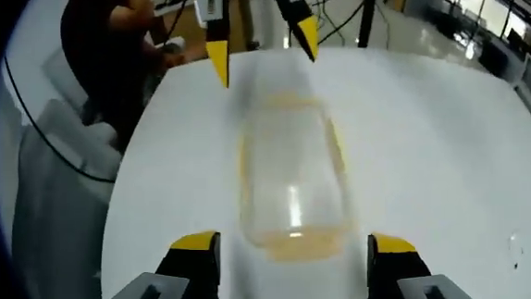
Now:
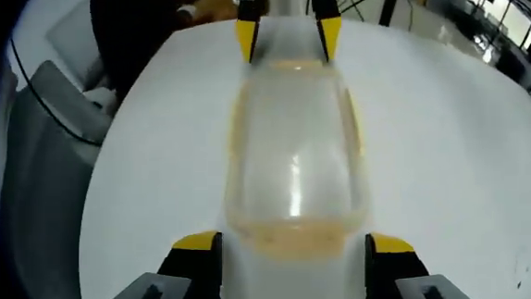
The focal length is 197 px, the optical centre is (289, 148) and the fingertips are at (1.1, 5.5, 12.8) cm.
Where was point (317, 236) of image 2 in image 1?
[315, 241]
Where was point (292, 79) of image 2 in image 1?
[280, 110]
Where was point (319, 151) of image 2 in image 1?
[311, 171]
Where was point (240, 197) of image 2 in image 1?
[251, 216]
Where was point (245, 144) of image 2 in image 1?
[253, 171]
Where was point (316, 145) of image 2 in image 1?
[308, 167]
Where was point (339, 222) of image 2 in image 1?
[332, 229]
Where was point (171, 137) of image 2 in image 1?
[183, 170]
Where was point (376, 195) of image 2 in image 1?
[361, 205]
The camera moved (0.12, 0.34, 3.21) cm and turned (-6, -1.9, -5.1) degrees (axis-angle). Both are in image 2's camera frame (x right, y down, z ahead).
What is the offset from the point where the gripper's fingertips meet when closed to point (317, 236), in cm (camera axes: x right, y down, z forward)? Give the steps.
Match in image 1: (315, 241)
Lens distortion: too large to triangulate
Depth by eye ≈ 13.2 cm
Right of the camera ≈ 2.0 cm
Down from the camera ≈ 6.3 cm
Offset = (right, down, depth) - fingertips = (2.0, 6.3, 13.2) - (1.1, 5.5, 12.8) = (0.9, 0.8, 0.4) cm
Between the fingers? yes
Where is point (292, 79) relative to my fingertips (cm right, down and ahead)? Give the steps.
Match in image 1: (280, 110)
Lens distortion: small
Corrected for the turn = (280, 110) rotated by (6, 1.9, 5.1) degrees = (291, 88)
Parallax in y = 88 - 79 = 9 px, too small to triangulate
Depth by eye ≈ 21.2 cm
Right of the camera ≈ 0.4 cm
Down from the camera ≈ -7.9 cm
Offset = (right, down, depth) - fingertips = (0.4, -7.9, 21.2) - (1.1, 5.5, 12.8) = (-0.7, -13.4, 8.4) cm
Between the fingers? no
